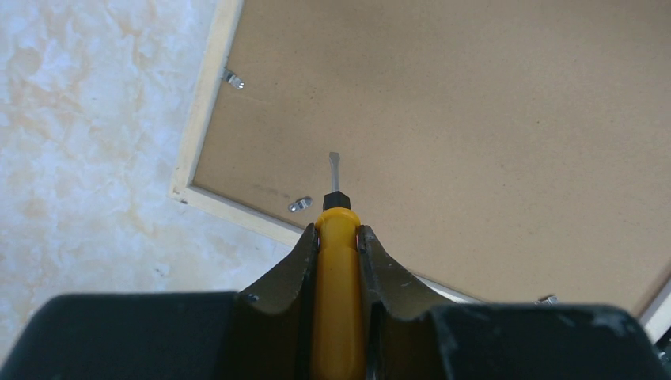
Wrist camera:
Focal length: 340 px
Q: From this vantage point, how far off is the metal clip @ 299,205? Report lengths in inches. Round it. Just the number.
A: 12
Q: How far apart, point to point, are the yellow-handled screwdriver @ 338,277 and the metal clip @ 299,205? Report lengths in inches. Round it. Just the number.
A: 8
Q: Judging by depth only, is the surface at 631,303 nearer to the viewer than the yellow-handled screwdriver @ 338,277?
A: no
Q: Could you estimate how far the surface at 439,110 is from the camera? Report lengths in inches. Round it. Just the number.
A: 11
